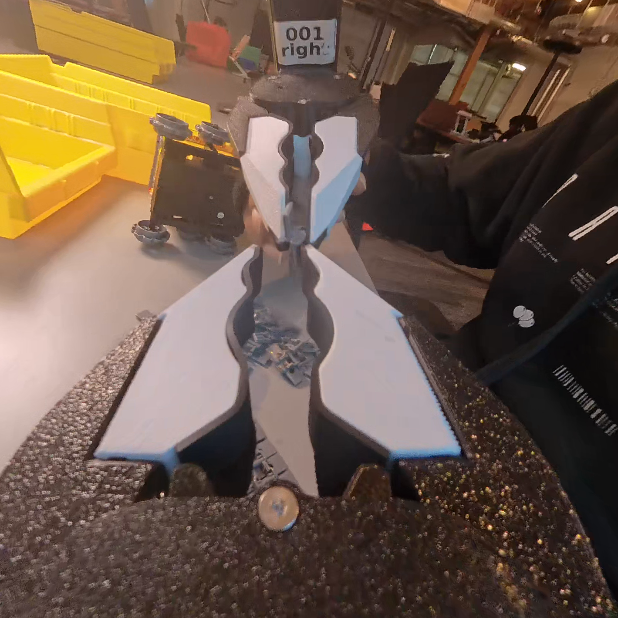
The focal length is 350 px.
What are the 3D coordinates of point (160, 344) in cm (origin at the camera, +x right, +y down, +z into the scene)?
(-3.7, 0.8, 8.5)

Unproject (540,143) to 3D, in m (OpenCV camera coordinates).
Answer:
(0.228, -0.167, 0.353)

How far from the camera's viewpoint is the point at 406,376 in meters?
0.082

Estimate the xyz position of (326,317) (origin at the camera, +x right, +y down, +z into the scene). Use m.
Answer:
(0.004, 0.002, 0.099)

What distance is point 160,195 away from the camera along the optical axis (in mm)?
340

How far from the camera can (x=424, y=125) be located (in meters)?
3.637

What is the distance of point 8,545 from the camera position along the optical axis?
0.167ft

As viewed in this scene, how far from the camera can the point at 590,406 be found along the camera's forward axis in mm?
240

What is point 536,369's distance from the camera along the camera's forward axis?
26.8 cm

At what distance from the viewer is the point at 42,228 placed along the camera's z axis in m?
0.339

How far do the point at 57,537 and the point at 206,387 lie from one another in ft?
0.107

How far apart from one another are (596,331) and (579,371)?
0.029 m

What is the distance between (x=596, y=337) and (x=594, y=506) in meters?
0.100

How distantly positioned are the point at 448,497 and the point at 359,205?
36.0 centimetres

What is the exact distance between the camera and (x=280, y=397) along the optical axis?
10.73 inches

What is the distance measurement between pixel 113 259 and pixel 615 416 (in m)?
0.411

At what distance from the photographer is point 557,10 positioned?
4905mm
